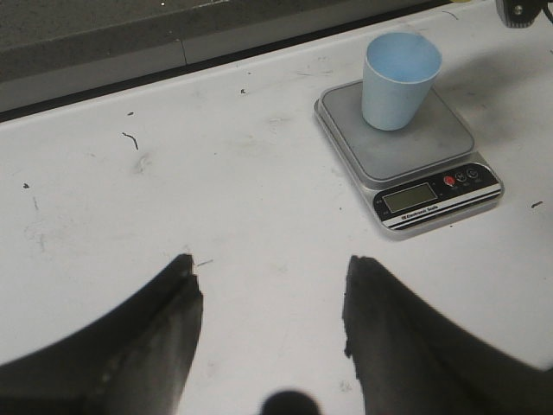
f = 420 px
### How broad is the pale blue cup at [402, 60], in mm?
67 millimeters wide.

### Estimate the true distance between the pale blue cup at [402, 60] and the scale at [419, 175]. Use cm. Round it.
Just about 12 centimeters.

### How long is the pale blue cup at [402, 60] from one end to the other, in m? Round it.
Approximately 0.10 meters.

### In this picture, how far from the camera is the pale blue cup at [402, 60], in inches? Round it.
Around 18 inches.

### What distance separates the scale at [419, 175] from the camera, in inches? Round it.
It's roughly 18 inches from the lens.

